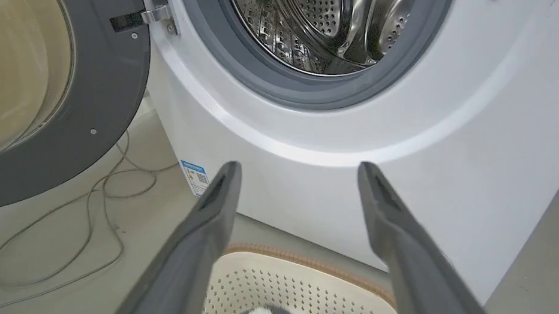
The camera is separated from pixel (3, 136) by 35.7 centimetres.
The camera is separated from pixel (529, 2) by 21.3 centimetres.
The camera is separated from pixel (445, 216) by 36.0 centimetres.
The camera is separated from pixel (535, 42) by 21.8 centimetres.
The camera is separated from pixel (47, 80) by 35.7 centimetres.
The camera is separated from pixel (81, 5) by 36.4 centimetres.
